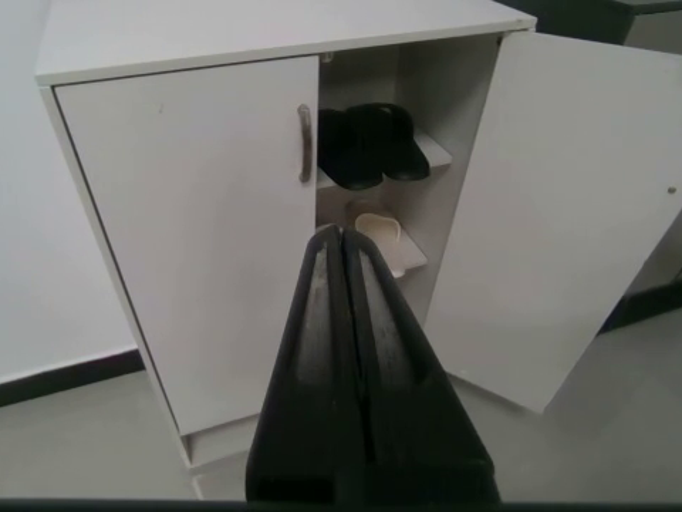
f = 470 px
Estimate depth: the surface at x=613, y=147. Answer: 0.587 m
What's the range from the camera to the surface at x=24, y=164? Answer: 0.692 m
nearer the camera? the surface at x=266, y=209 or the surface at x=485, y=201 Answer: the surface at x=266, y=209
Tell me the distance between the surface at x=225, y=289 and the surface at x=613, y=147. Answer: 0.515 m
ok so the surface at x=249, y=115 and the surface at x=225, y=289, which one is further away from the camera in this shot Answer: the surface at x=225, y=289
Tell me how far it is between the surface at x=485, y=201 and the surface at x=183, y=300. Answer: 0.450 m
Q: distance between the surface at x=266, y=209 and the surface at x=24, y=164? Answer: 0.433 m
Along the viewing direction, how far away is the surface at x=183, y=300? Answer: 0.600 m
